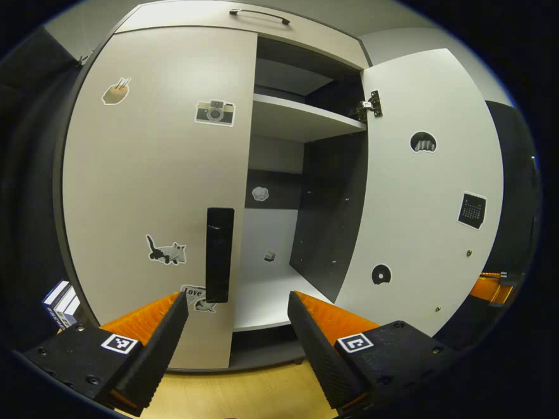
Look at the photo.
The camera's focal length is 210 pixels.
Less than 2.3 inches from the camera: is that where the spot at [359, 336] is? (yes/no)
No.
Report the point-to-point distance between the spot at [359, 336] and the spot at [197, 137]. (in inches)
10.1
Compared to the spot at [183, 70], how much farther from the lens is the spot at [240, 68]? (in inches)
1.2
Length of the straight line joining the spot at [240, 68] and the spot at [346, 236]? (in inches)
15.8
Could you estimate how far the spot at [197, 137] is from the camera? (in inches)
8.4
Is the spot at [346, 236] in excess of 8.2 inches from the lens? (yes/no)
Yes.
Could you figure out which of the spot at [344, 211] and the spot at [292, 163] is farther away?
spot at [292, 163]
